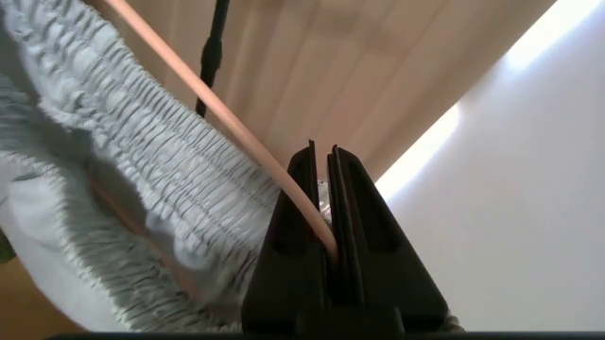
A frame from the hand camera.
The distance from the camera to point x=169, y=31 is 79.9 centimetres.
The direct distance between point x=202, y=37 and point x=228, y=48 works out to 7.0 centimetres.
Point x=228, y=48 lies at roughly 84.6 centimetres from the camera.
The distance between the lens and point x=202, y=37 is 82.3 centimetres.
